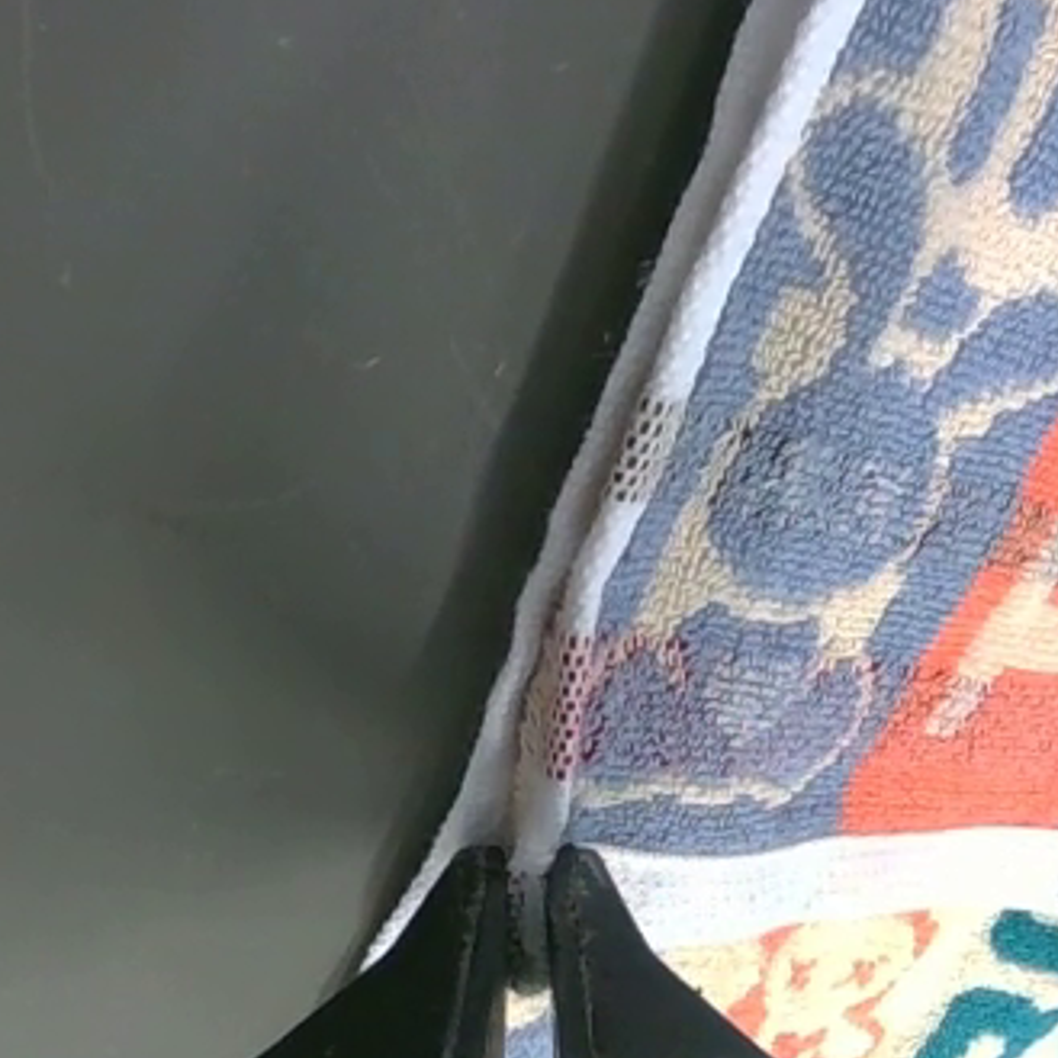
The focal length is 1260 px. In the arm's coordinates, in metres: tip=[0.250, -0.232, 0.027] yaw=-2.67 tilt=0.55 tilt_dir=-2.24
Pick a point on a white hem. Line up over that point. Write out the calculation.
White hem: at (535, 811)
Going straight down, the gripper lands at: (470, 805)
Gap right in the image ≈ 0.003 m
Gap up in the image ≈ 0.008 m
Image right, in the arm's axes = (cos(yaw), sin(yaw)) = (cos(-2.67), sin(-2.67)) = (-0.891, -0.454)
Image up, in the arm's axes = (-sin(yaw), cos(yaw)) = (0.454, -0.891)
Move = gap right * image right + gap up * image up = 0.003 * (-0.891, -0.454) + 0.008 * (0.454, -0.891) = (0.001, -0.008) m
Target = tip + move = (0.250, -0.232) + (0.001, -0.008) = (0.251, -0.240) m
Length of the move = sqrt(0.001^2 + (-0.008)^2) = 0.008 m
Lined up before the move (within 0.02 m)? 0.008 < 0.02, so yes
